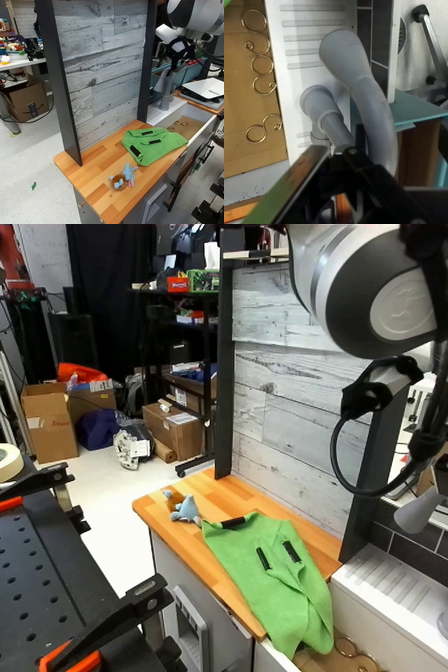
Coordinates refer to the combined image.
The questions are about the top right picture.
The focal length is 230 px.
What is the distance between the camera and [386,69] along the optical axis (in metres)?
0.27

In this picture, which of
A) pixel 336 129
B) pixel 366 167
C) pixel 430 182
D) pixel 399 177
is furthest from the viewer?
pixel 399 177

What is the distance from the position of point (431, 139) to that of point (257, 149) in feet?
1.15

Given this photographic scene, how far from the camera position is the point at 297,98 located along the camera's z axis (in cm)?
35.8

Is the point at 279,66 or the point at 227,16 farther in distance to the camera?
the point at 227,16

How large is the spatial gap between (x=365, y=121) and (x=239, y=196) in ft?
1.20

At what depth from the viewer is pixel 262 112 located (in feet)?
1.52

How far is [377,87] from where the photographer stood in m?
0.16

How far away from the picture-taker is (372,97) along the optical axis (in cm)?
15.6

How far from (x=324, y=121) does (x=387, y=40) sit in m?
0.12

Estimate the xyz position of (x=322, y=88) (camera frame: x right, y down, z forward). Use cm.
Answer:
(-1.9, -3.5, 35.5)

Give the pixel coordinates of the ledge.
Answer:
[309, 31]

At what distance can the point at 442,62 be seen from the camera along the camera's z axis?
1052mm

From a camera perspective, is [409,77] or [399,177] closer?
[399,177]

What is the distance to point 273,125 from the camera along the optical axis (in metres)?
0.48

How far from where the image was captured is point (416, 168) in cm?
32.3

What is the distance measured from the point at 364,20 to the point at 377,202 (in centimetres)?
28.2

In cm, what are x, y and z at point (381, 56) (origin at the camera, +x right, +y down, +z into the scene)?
(5.7, -6.9, 27.8)

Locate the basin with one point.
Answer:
[241, 186]
